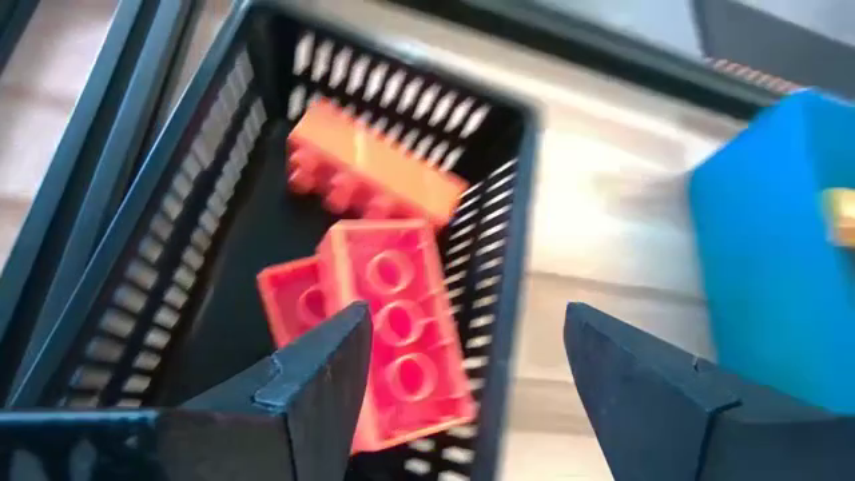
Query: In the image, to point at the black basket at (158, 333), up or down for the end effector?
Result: Down
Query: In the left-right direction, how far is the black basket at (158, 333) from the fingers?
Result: Left 9.9 centimetres
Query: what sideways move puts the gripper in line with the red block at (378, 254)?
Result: Left 2.7 centimetres
